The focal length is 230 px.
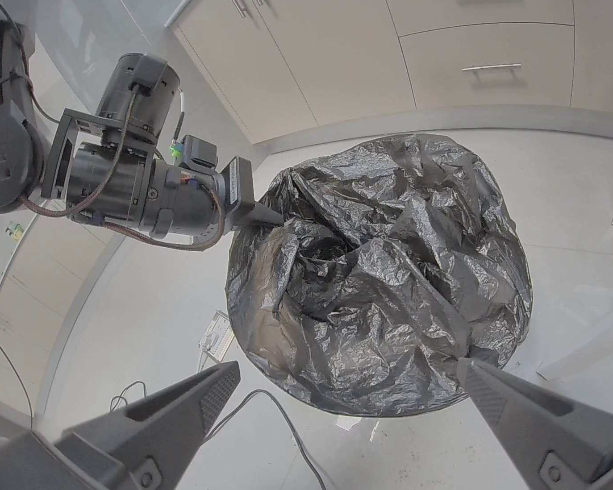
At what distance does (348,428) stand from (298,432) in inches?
3.78

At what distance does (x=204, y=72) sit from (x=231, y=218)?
1002 mm

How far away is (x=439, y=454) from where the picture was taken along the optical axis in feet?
0.72

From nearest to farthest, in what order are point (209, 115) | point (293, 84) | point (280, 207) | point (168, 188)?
1. point (168, 188)
2. point (280, 207)
3. point (293, 84)
4. point (209, 115)

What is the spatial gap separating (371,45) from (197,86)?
0.73m

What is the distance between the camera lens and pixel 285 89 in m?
0.76

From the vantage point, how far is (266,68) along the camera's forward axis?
710mm

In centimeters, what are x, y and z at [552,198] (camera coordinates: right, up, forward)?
(53.6, 10.8, 33.1)

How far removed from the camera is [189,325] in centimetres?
66.5

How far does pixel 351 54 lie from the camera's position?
551 mm

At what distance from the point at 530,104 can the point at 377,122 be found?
0.51 meters

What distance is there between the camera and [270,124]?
0.94 metres

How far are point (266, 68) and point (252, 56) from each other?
0.225ft

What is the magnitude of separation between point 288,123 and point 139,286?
1026 millimetres

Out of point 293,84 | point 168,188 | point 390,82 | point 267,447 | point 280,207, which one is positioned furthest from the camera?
point 293,84

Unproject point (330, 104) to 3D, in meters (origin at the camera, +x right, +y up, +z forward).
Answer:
(0.071, 0.489, 0.733)

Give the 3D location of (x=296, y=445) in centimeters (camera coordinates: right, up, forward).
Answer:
(-3.1, -34.7, 32.8)

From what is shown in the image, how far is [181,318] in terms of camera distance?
70.8cm

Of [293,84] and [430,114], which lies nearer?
[430,114]

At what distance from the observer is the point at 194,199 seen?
20.5cm

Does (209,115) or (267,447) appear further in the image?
(209,115)

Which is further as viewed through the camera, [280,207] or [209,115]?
[209,115]

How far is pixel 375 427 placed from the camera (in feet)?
0.95
